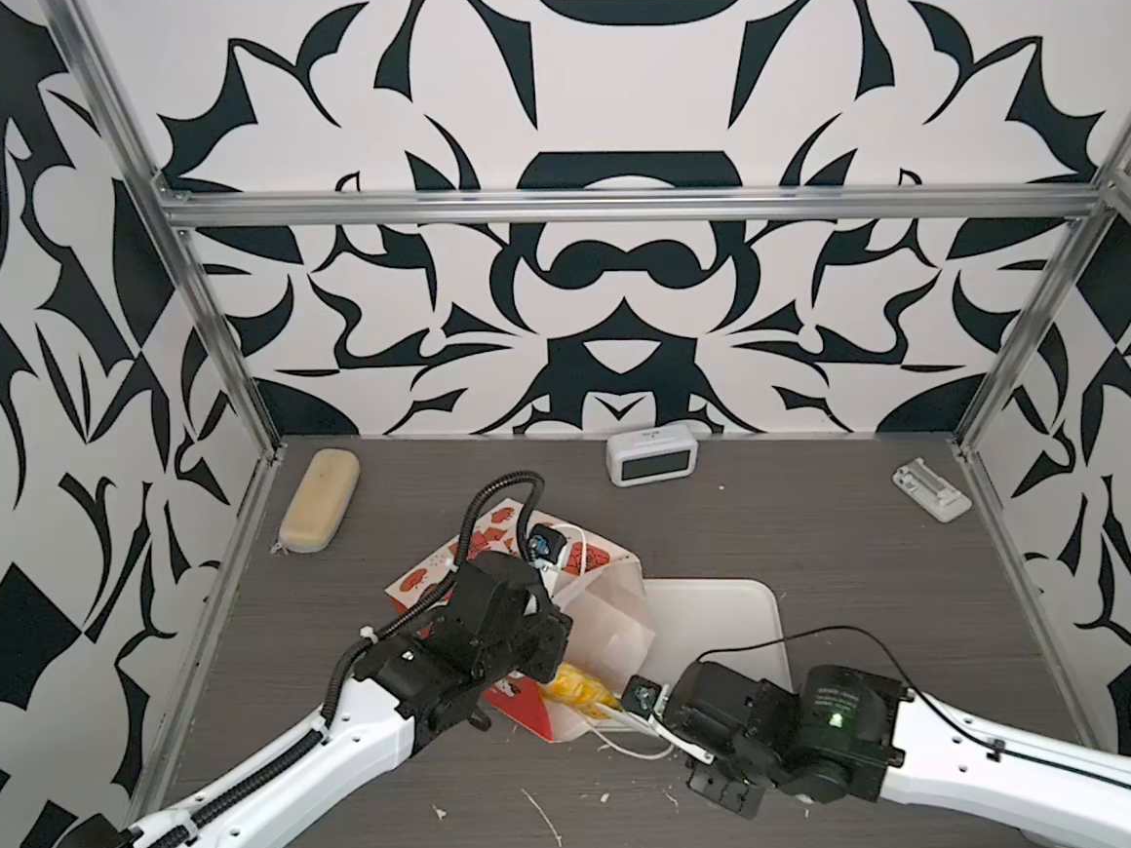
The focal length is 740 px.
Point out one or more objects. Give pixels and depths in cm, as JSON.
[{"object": "white digital clock", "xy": [645, 456], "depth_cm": 111.7}, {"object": "small white device", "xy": [921, 481], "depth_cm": 116.2}, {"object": "beige glasses case", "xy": [316, 508], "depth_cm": 110.3}]
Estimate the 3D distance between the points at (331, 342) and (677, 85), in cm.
61.4
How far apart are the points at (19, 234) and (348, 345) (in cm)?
44.9
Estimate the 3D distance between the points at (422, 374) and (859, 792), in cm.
90.5
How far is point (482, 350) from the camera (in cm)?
113.7
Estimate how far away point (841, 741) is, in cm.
48.2
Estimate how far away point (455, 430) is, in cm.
126.1
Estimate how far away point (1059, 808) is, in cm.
44.1
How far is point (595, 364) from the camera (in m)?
1.172
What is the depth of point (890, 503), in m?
1.157
